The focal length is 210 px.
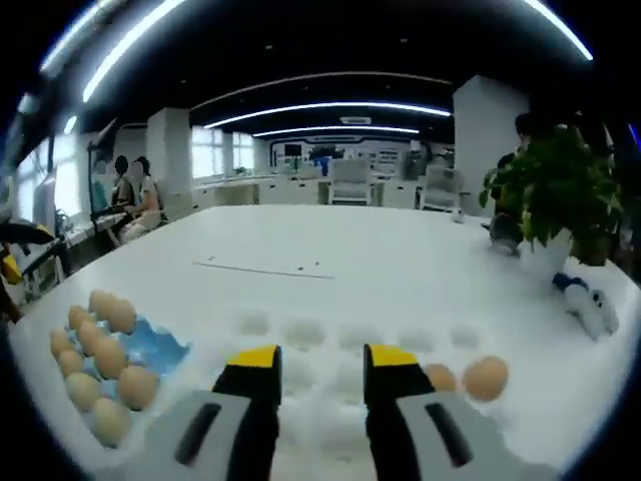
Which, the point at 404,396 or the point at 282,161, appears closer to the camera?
the point at 404,396

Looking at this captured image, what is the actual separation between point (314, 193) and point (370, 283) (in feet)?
7.41

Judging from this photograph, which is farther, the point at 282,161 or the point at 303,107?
the point at 282,161

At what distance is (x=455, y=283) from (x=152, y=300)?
0.50 meters

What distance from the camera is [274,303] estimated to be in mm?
270

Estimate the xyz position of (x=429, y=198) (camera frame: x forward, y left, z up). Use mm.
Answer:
(2211, -1253, 581)

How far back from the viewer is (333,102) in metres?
3.90

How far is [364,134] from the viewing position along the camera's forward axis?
5.31m

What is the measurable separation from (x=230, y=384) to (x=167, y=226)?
0.86 meters

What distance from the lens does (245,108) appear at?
13.445ft

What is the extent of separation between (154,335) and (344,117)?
6272 mm

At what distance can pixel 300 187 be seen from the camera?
246.0 centimetres

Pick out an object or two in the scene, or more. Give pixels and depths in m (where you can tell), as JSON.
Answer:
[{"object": "white tray", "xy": [300, 333]}, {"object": "blue egg tray", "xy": [157, 347], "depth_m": 0.147}, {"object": "potted plant", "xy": [554, 195]}]

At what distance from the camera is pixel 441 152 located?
197.82 inches

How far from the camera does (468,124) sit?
2200mm

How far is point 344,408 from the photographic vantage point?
12.9 cm

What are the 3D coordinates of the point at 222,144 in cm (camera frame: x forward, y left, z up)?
(511.5, 290.9, 301.6)
